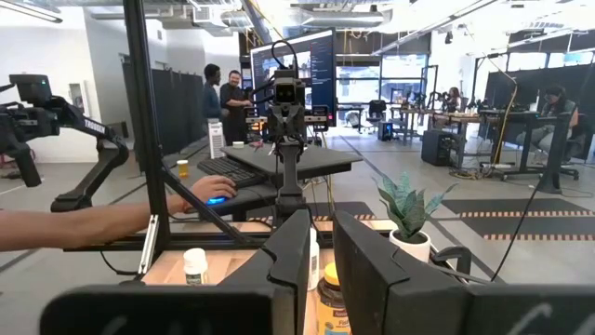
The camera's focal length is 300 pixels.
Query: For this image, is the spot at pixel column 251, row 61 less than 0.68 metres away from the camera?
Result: no
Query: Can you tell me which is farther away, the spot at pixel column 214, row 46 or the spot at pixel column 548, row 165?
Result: the spot at pixel column 214, row 46
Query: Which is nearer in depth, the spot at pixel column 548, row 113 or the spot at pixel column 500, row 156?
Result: the spot at pixel column 548, row 113
